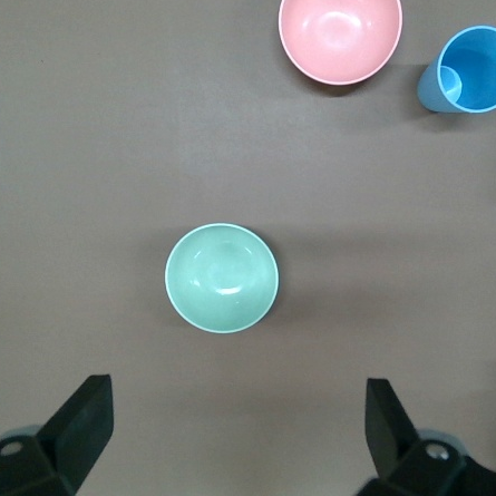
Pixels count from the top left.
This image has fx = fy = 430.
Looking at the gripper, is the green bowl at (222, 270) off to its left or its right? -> left
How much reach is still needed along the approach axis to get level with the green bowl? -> 39.4 cm
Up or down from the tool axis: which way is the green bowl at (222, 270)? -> down
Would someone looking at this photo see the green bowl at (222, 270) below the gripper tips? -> no
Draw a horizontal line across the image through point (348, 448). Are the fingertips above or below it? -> above
